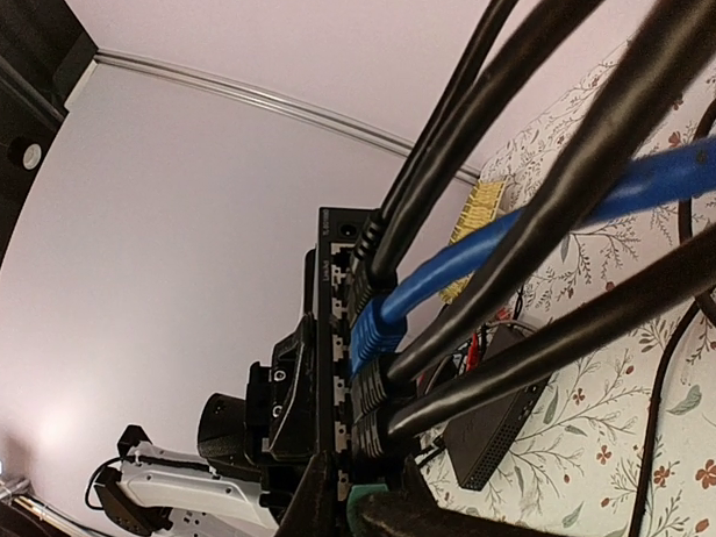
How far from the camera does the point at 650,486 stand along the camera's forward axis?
17.5 cm

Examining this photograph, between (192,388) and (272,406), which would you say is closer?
(272,406)

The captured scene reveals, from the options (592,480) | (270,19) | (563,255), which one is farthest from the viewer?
(270,19)

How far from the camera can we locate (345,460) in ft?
0.300

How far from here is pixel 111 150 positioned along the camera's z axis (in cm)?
72.2

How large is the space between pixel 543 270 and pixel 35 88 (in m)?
2.898

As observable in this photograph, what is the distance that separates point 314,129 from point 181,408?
62.4 centimetres

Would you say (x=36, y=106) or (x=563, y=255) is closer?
(x=563, y=255)

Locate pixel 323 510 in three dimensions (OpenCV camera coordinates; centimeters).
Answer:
(-0.6, 4.4, 6.3)

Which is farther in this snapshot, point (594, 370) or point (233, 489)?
point (233, 489)

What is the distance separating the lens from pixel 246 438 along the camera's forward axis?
0.697 feet

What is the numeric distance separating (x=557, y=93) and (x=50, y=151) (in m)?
1.022

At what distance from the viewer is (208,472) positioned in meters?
0.321

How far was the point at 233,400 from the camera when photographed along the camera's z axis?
0.287 meters

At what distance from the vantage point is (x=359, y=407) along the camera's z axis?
0.092 metres

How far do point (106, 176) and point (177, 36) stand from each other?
0.327 m

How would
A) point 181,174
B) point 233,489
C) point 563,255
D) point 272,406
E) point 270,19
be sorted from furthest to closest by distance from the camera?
point 181,174 > point 270,19 > point 563,255 > point 233,489 > point 272,406

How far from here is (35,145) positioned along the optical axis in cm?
167.7

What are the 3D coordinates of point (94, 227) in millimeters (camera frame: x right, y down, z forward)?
(-548, -85, 698)

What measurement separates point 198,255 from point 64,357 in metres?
0.374

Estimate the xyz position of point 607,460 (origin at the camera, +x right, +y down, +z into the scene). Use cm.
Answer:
(17.8, 13.8, 22.2)

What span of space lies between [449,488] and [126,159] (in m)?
0.841

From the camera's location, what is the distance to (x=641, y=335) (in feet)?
0.784
